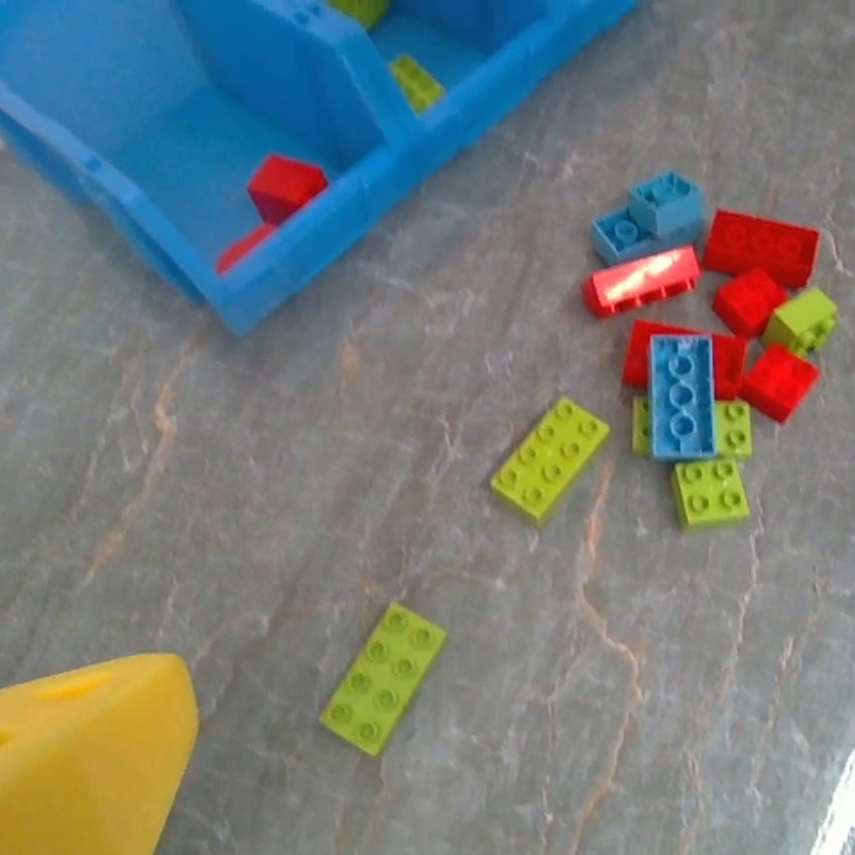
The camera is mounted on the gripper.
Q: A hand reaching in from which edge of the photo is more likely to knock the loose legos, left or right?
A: right
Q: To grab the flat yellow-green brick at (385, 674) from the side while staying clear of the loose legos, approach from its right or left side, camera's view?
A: left
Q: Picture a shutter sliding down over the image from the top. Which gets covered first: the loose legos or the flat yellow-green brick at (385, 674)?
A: the loose legos
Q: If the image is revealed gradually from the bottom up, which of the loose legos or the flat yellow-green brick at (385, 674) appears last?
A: the loose legos
